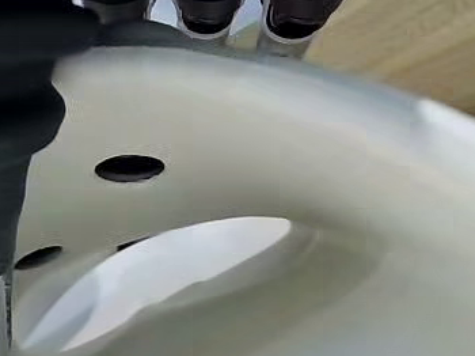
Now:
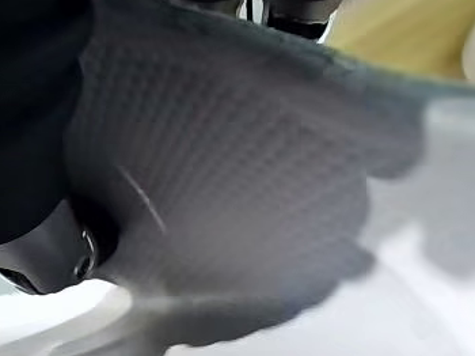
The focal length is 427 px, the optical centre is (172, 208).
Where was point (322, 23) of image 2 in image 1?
on the gripper
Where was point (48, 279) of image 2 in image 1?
on the gripper
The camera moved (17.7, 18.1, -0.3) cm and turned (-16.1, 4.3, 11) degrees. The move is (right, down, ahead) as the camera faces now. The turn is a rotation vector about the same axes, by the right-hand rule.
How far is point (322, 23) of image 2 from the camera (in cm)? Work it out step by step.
Match in image 1: it moves with the camera, so can't triangulate
Estimated depth ≈ 10.1 cm
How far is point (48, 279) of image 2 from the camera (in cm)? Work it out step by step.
Match in image 1: it moves with the camera, so can't triangulate
Estimated depth ≈ 9.8 cm
